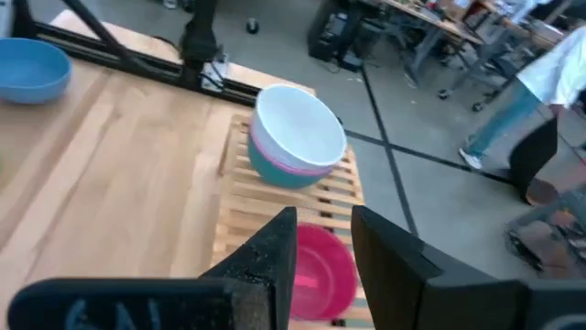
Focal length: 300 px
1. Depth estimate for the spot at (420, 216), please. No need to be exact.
The distance between the lens and the spot at (420, 216) is 216cm.
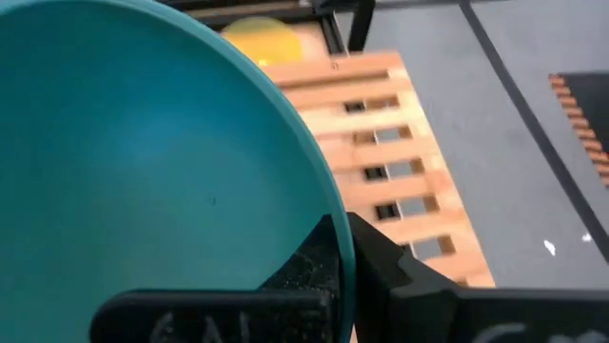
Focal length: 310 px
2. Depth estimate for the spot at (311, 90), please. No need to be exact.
The distance between the lens and the spot at (311, 90) is 23cm.
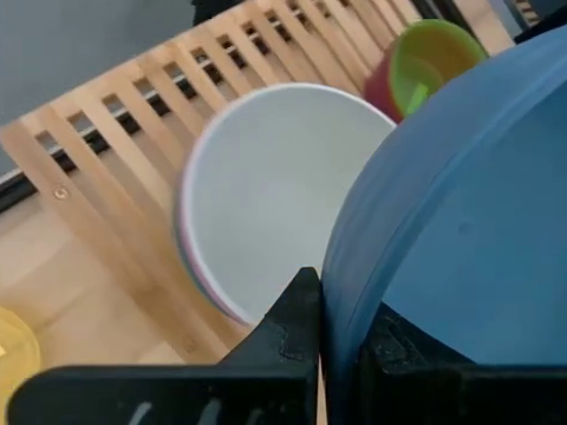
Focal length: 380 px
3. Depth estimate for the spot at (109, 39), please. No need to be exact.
The distance between the lens and the spot at (109, 39) is 128cm.
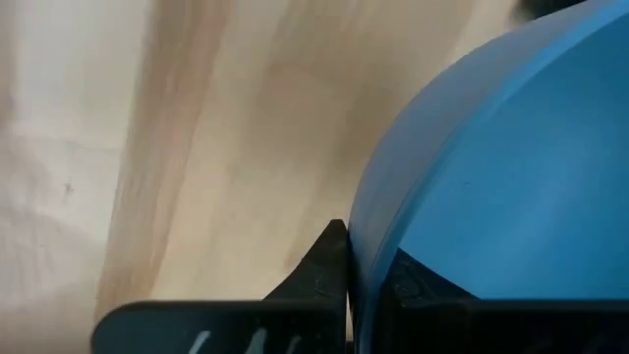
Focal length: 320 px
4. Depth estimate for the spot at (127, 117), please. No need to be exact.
The distance between the lens and the spot at (127, 117) is 13cm.
